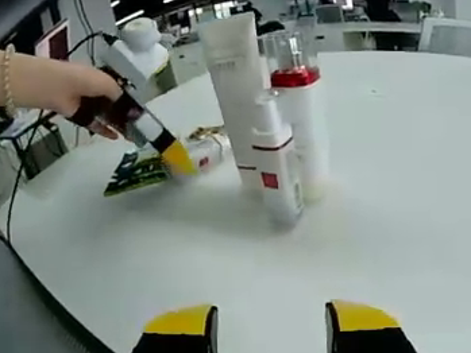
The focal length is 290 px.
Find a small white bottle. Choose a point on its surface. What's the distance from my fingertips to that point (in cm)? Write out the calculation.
Where the fingertips would meet: pixel (294, 298), depth ≈ 12.8 cm
Small white bottle: pixel (270, 136), depth ≈ 21.7 cm
Forward = object depth − fingertip depth = 21.7 − 12.8 = 8.9 cm
Right of the fingertips ≈ -1.2 cm
Down from the fingertips ≈ -9.0 cm
Total distance = √(forward² + right² + down²) = √(8.9² + (-1.2)² + (-9.0)²) = 12.7 cm
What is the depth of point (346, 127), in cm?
42.9
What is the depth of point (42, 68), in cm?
21.6
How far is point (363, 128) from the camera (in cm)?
41.5
